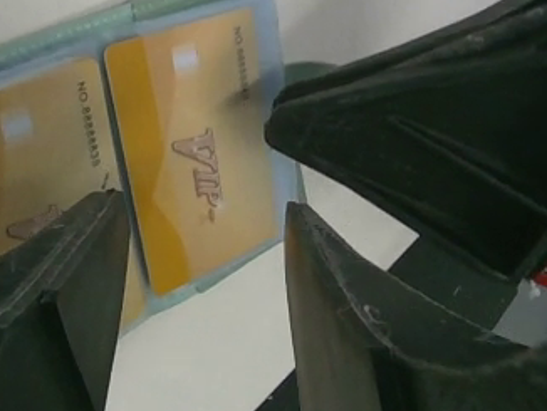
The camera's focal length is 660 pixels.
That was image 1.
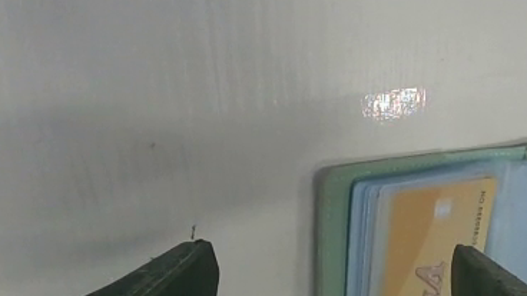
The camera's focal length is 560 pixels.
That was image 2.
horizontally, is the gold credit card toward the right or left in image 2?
Right
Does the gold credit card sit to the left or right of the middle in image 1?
Left
